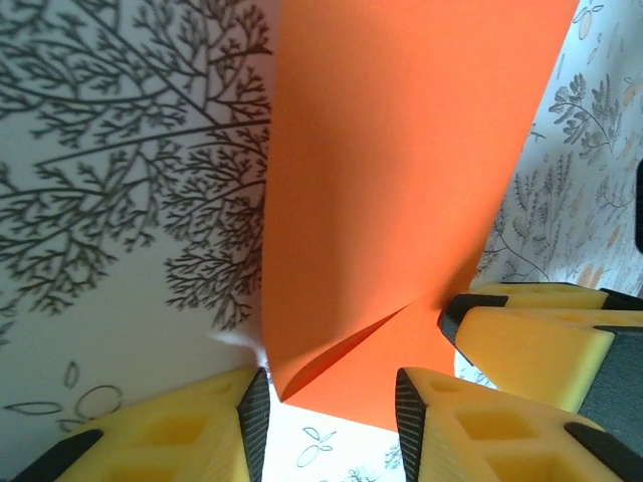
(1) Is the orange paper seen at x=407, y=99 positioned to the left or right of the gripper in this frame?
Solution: Right, no doubt.
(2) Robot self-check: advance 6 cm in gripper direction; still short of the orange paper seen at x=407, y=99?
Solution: no
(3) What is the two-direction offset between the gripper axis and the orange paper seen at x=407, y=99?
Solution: Go 1.7 cm to the right and 6.2 cm up.
